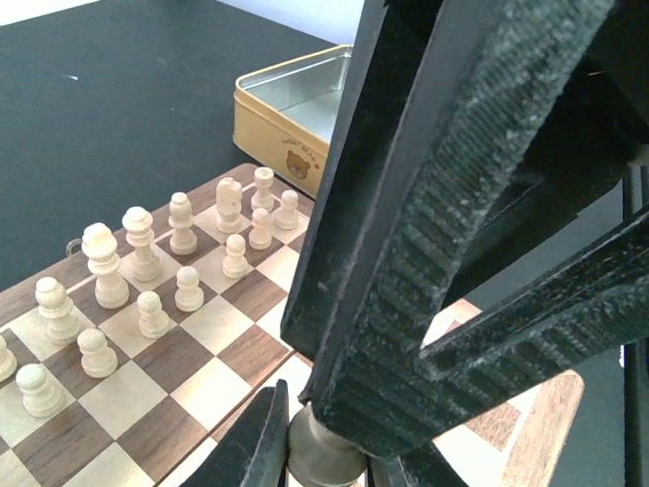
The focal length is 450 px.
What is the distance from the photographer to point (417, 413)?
0.196 ft

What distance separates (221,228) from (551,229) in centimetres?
24.1

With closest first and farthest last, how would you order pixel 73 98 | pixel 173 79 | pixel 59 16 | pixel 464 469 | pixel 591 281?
pixel 591 281 → pixel 464 469 → pixel 73 98 → pixel 173 79 → pixel 59 16

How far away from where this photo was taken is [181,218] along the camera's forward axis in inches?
10.59

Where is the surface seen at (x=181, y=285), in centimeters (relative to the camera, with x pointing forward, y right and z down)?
(24.3, -7.8, 2.3)

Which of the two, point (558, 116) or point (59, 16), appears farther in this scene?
point (59, 16)

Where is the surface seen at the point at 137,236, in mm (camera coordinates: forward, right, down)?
(245, -102, -4)

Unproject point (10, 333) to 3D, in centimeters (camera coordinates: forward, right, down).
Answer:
(23.0, -16.3, 4.7)

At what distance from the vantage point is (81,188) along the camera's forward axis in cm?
34.9

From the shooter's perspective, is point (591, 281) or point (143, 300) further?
point (143, 300)

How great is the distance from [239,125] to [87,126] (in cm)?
13.9

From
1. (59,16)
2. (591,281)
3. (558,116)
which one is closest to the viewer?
(591,281)

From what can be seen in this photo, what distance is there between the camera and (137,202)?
34.8 centimetres

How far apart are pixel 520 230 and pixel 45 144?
1.339ft

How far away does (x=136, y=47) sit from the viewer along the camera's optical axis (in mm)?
537

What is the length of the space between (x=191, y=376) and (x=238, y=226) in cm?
11.4

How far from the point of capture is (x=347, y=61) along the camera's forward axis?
0.507 m

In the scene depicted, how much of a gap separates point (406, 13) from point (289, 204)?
230 mm

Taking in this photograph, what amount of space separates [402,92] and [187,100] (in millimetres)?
436

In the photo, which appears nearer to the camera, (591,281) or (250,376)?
(591,281)

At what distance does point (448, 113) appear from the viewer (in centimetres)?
4.6

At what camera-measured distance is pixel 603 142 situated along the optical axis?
95 millimetres

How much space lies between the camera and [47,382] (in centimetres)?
19.7
